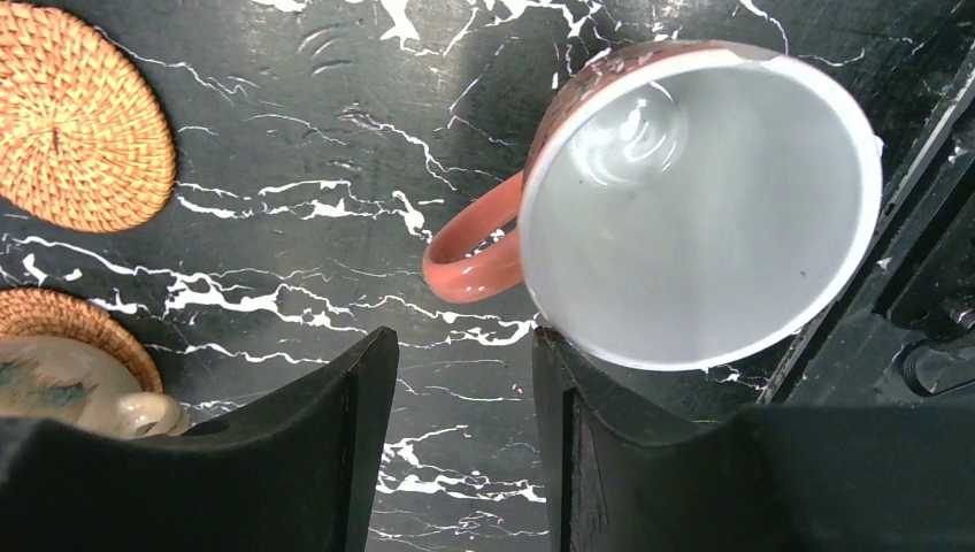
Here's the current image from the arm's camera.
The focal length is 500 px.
From the camera's point of view, which way should the gripper move to reach the beige mug at pixel 66,384, right or left? Answer: left
To find the beige mug at pixel 66,384 in a copy of this photo rotated 180 degrees, should you look on the left or right? Answer: right
